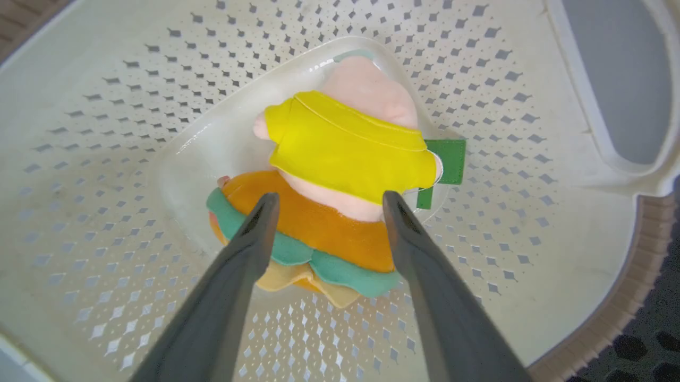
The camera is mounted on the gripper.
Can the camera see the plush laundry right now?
yes
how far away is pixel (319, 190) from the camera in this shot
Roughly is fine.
I'd say 0.16 m.
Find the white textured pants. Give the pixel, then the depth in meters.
I can't see the white textured pants here.
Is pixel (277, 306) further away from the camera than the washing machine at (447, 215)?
I don't see a washing machine.
